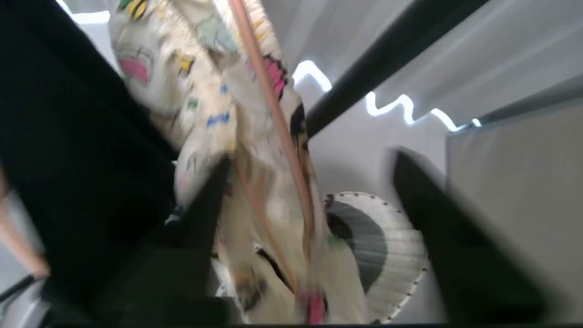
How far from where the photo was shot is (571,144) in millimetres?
952

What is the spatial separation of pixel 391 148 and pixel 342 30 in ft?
1.834

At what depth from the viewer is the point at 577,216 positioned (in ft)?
2.950

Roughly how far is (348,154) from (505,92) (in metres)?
0.604

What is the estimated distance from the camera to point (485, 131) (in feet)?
4.064

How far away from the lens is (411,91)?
1180mm

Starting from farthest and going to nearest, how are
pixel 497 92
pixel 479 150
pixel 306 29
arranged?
1. pixel 479 150
2. pixel 497 92
3. pixel 306 29

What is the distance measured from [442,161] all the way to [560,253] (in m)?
0.539

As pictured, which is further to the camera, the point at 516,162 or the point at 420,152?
the point at 420,152

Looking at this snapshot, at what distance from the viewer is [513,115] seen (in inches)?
45.47

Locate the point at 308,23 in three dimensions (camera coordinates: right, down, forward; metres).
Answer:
(0.058, -0.419, 0.869)

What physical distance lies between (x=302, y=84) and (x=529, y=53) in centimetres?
73.8

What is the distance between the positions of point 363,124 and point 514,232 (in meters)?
0.678

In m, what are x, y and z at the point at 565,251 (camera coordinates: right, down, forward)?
(0.863, 0.268, 0.911)

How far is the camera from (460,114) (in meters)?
1.268

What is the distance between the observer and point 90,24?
3.437 feet

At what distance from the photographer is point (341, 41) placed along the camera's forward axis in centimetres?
98.8

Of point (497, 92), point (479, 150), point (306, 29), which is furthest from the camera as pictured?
point (479, 150)

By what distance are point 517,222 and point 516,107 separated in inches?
17.36

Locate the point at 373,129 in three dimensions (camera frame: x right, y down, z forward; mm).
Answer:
(360, -151, 1262)

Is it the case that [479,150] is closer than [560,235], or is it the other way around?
[560,235]

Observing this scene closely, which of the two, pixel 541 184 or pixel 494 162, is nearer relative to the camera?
pixel 541 184

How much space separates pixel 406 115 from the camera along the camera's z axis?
1311 mm
